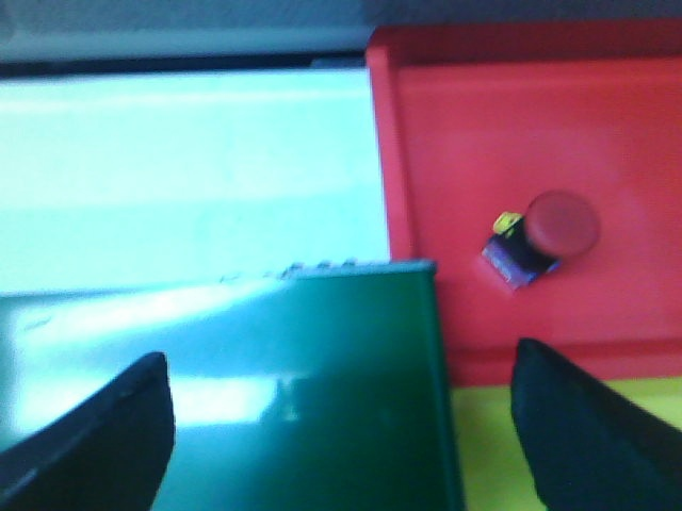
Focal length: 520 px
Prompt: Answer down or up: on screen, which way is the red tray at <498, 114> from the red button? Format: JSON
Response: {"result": "up"}

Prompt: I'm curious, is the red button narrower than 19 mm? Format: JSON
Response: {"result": false}

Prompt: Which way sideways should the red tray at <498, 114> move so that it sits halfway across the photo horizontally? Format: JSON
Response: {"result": "left"}

